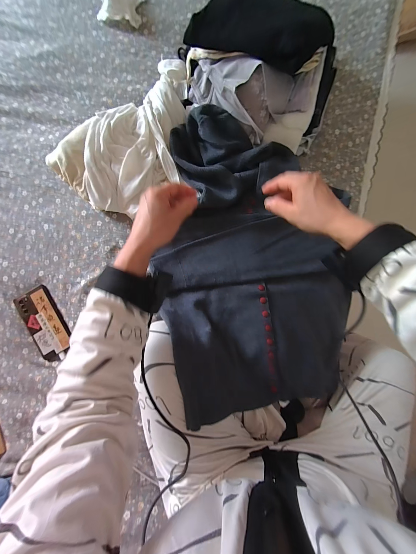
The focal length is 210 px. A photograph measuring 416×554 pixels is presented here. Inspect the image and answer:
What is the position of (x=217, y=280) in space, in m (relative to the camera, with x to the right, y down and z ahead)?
(0.022, 0.009, 0.481)

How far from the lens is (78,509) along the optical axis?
16.5 cm

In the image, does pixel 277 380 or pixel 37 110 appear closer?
pixel 277 380

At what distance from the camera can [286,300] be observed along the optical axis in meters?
0.476

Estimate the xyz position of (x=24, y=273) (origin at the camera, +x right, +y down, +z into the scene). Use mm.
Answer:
(-453, -9, 512)

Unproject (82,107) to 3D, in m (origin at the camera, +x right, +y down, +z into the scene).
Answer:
(-0.331, -0.449, 0.546)

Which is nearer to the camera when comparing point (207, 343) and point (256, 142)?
point (207, 343)

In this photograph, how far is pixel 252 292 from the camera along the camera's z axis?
0.476 metres

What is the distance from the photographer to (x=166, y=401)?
1.200ft

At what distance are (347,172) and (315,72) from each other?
0.767ft

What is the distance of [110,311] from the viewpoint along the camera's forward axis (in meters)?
0.263

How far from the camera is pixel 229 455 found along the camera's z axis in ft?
1.190

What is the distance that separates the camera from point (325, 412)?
491 mm

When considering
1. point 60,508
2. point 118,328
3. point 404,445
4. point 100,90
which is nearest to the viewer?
point 60,508

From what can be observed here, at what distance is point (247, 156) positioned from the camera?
465 mm

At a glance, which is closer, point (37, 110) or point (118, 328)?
point (118, 328)

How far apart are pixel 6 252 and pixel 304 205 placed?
678 mm

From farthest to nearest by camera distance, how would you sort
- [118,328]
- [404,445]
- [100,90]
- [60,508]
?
[100,90]
[404,445]
[118,328]
[60,508]

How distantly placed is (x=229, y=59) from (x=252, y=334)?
56.6 cm

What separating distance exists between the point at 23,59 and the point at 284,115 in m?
0.693

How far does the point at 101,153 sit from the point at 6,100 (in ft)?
1.179

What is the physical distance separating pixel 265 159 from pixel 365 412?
593 millimetres

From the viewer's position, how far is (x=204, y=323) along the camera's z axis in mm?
457
